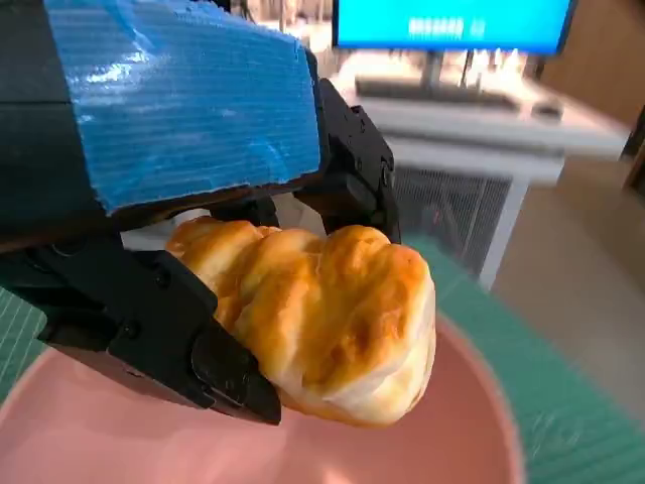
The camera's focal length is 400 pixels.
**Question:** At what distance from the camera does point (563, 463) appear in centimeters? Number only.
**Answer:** 24.2

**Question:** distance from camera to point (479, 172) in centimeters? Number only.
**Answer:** 97.2

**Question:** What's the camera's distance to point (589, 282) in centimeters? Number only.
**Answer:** 170.4

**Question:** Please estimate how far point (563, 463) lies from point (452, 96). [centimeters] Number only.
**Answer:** 93.4

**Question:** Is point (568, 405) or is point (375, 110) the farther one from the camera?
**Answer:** point (375, 110)

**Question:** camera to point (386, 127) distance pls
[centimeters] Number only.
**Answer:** 93.6

